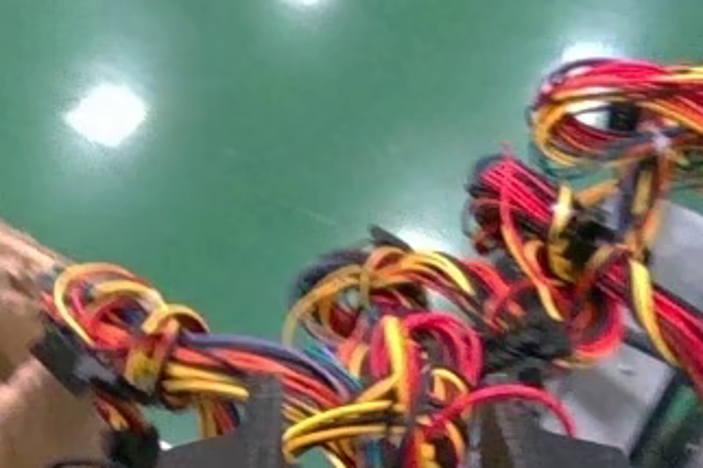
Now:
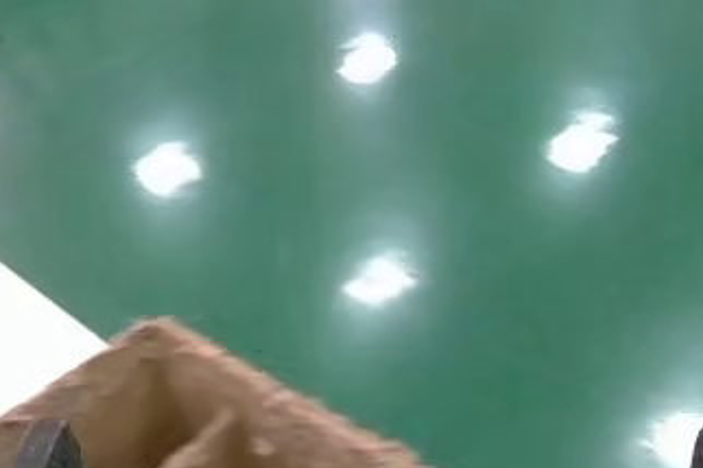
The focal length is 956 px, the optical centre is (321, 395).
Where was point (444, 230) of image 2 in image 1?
[165, 52]
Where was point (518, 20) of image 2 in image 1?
out of view
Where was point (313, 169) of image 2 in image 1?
out of view
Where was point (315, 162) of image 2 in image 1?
out of view
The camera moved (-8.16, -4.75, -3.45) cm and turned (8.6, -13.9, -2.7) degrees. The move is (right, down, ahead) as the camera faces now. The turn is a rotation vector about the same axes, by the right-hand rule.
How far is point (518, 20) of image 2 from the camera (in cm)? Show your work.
In image 1: out of view, so can't triangulate
Depth ~ 301.0 cm
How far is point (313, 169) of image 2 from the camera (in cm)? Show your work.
In image 1: out of view, so can't triangulate
Depth ~ 253.8 cm
